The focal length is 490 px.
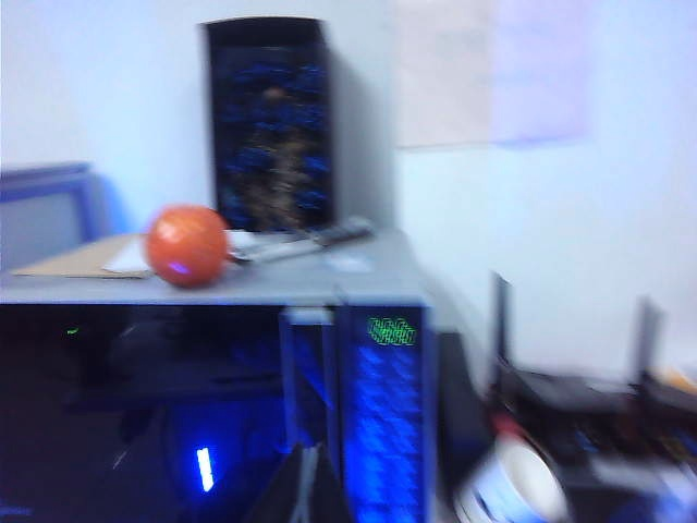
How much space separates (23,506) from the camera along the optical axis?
484 millimetres

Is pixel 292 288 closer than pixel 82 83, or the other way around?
pixel 292 288

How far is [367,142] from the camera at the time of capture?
957 mm

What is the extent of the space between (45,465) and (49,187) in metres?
0.55

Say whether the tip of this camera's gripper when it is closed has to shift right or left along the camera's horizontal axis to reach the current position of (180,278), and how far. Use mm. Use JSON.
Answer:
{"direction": "left", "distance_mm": 145}

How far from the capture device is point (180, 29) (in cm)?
93.2

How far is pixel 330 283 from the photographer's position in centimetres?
47.8

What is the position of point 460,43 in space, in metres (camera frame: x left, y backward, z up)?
(-0.156, -0.736, 0.321)

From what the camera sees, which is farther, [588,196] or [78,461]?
[588,196]

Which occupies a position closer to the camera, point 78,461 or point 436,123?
point 78,461

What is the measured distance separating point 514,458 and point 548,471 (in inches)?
1.36

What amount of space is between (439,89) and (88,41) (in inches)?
27.02

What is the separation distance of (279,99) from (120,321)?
1.841ft

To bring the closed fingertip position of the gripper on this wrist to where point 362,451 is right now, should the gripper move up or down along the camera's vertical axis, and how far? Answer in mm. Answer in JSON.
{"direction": "down", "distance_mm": 136}

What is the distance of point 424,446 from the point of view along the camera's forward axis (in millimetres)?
447

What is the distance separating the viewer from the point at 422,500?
0.46m

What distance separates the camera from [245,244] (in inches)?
26.56

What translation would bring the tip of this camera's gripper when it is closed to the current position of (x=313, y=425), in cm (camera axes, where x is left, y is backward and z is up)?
(2.7, -33.3, -10.6)

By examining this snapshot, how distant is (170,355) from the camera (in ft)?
1.48

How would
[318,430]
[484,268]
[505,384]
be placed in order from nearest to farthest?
1. [318,430]
2. [505,384]
3. [484,268]

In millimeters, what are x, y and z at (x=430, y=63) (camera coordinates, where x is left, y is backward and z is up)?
(-114, -748, 295)

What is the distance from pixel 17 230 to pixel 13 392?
1.386 ft

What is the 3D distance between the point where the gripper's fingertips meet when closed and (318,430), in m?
0.35

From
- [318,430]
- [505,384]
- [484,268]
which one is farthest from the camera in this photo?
[484,268]

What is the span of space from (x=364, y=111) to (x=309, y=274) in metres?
0.53

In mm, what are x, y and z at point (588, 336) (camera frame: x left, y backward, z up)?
(-386, -822, -126)

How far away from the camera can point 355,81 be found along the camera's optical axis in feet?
3.05
